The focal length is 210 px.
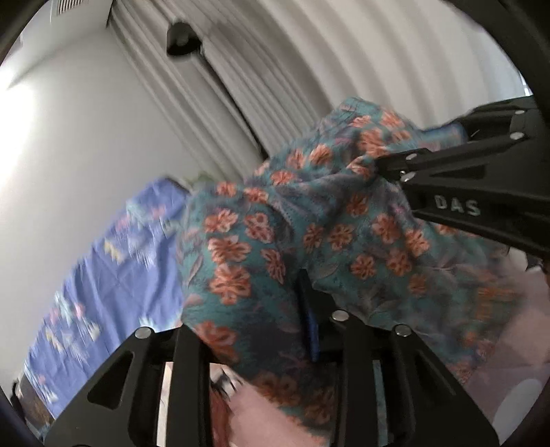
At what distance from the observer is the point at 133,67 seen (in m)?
0.81

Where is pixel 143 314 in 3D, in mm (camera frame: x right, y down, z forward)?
(-484, 340, 637)

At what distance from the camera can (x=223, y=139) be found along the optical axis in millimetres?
907

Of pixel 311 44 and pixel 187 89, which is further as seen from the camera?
pixel 187 89

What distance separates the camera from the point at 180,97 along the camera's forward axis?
0.84m

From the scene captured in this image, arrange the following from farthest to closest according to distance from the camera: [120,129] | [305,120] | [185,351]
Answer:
[120,129] → [305,120] → [185,351]

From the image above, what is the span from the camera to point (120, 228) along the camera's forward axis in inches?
28.42

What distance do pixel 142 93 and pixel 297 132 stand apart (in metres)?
0.99

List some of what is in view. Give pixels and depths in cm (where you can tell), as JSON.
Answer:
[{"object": "black lamp", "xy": [182, 37]}, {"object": "blue patterned bedspread", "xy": [113, 261], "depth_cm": 66.8}]

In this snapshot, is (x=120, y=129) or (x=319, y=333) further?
(x=120, y=129)

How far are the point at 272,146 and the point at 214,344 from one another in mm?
804

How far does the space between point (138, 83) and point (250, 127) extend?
852 millimetres

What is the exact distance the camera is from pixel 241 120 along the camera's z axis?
0.79 metres

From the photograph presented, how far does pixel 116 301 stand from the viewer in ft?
2.02

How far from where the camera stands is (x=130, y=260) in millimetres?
696

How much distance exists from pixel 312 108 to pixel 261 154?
1.145ft

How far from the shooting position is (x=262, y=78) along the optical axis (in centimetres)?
58.1

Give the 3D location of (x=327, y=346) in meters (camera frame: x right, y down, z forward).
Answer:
(0.021, 0.047, 0.070)
